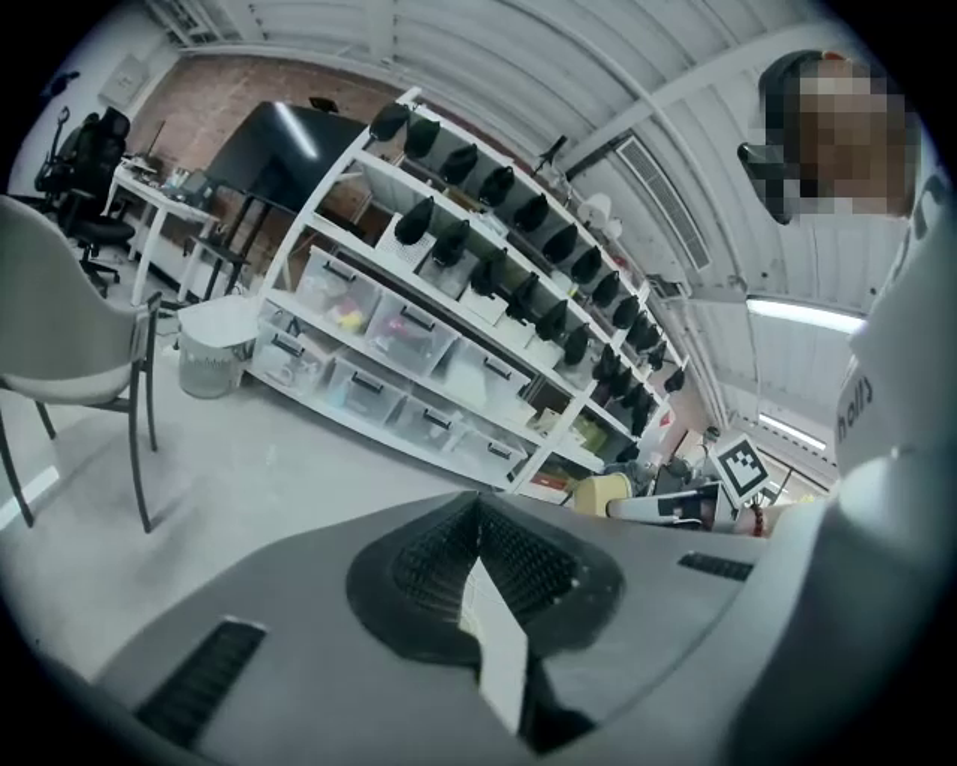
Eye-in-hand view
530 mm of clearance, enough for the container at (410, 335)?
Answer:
yes
